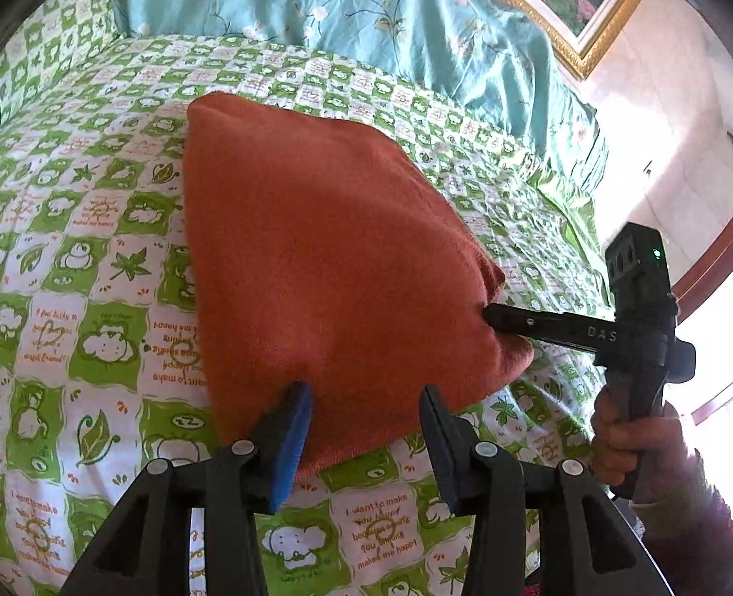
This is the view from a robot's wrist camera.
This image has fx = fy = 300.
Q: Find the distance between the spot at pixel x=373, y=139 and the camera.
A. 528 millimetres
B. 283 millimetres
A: B.
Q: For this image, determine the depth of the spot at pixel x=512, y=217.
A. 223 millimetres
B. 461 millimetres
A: B.
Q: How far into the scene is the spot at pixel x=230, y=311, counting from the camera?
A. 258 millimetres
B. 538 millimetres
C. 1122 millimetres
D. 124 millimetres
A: D.
